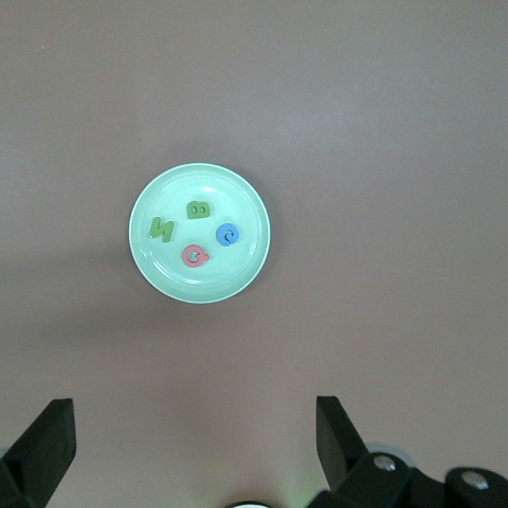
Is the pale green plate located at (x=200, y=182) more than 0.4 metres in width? no
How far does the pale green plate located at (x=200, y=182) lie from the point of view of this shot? approximately 58.1 centimetres
